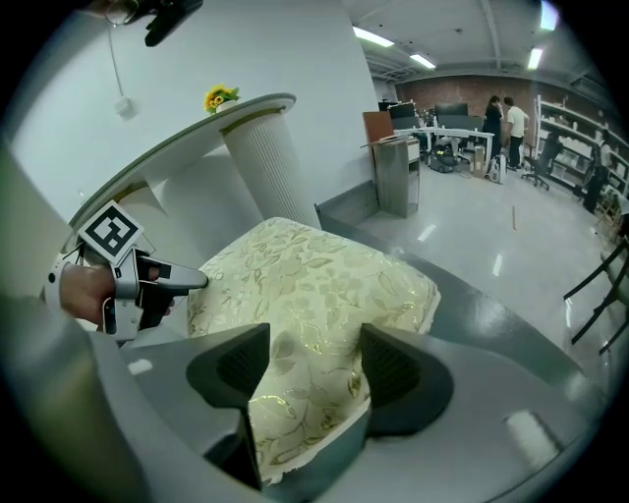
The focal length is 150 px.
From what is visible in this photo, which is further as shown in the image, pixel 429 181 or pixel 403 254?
pixel 429 181

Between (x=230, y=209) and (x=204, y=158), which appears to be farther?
(x=230, y=209)

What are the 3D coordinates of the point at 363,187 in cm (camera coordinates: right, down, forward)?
(49.0, -64.0, 139.0)

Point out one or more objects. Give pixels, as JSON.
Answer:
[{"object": "fabric", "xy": [314, 286]}]

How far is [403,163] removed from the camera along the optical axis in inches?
40.08

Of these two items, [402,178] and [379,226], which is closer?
[402,178]

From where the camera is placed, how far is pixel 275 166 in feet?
1.760

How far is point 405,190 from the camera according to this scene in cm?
115.1

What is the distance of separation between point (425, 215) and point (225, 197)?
173.9cm

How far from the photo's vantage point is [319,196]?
1.210 metres

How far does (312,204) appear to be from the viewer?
734mm

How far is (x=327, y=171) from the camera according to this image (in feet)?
3.737

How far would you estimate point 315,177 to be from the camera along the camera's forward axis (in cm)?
111.0

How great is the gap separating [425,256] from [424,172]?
7.421ft

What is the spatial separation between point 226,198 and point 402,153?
4.434 feet

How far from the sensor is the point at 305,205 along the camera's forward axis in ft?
2.260

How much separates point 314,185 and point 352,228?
501 mm

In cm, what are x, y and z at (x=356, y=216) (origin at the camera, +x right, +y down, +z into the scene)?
(42.1, -34.4, 144.7)
